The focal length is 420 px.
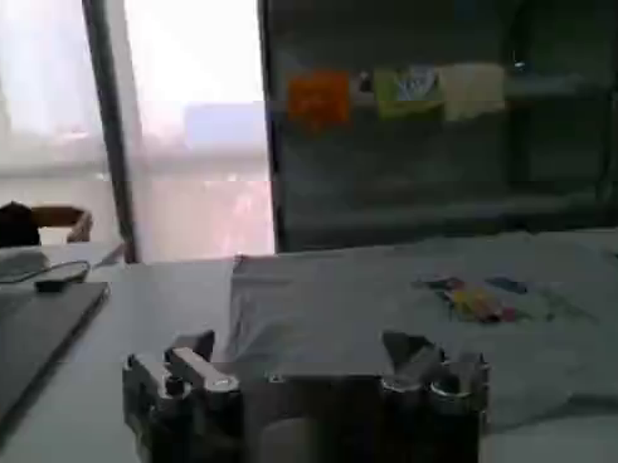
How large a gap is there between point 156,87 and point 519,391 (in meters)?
1.505

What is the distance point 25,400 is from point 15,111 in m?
1.630

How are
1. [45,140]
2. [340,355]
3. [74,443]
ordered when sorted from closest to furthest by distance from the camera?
[74,443]
[340,355]
[45,140]

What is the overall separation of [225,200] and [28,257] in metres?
1.069

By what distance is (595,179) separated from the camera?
3.830 ft

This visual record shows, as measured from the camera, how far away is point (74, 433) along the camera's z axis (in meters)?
0.276

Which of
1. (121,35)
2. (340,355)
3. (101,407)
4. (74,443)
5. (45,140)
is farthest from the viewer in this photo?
(45,140)

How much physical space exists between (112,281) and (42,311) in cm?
10.0

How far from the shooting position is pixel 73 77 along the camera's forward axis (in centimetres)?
150.0

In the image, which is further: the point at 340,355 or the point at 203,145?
the point at 203,145

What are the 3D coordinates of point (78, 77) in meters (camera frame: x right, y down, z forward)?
(-0.869, -0.582, 1.497)

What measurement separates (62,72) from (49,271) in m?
1.326

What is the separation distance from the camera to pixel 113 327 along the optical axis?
0.402 metres

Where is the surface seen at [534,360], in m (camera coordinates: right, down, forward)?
(0.181, 0.105, 0.349)

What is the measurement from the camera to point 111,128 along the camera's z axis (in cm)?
152.2

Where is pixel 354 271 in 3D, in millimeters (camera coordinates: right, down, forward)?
(54, 49, 516)

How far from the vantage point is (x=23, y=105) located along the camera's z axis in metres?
1.509

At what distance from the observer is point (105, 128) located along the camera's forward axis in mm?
1532

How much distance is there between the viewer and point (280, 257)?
0.559 metres

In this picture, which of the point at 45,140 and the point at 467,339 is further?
the point at 45,140

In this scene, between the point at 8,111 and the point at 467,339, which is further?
the point at 8,111

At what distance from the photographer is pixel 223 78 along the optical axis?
1.486 m

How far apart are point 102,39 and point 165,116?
34.0 cm
